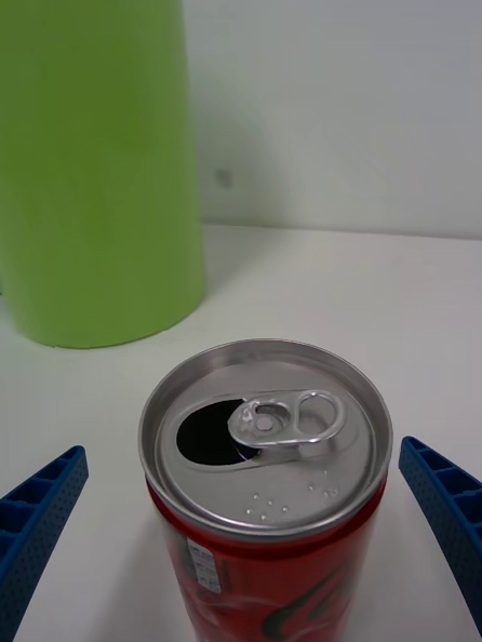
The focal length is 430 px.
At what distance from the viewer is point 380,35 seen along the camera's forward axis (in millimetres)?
327

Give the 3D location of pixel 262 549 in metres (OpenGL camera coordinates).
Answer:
(0.004, -0.040, -0.073)

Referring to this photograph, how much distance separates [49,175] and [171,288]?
0.099m

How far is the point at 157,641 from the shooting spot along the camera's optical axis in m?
0.141

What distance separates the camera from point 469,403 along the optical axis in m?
0.226

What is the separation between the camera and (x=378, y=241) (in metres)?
0.399

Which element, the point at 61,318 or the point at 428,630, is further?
the point at 61,318

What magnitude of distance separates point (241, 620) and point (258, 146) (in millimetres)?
381

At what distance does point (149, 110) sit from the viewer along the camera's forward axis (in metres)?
0.227

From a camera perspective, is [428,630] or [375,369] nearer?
[428,630]

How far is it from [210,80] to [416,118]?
17.9 cm

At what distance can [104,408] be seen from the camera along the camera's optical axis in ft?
0.776

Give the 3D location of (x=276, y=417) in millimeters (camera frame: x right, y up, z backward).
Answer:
(8, -21, -93)

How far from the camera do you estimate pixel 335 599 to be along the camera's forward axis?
94 millimetres

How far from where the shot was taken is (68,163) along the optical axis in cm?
21.9

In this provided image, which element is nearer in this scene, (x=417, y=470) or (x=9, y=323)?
(x=417, y=470)

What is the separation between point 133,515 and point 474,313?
0.255m
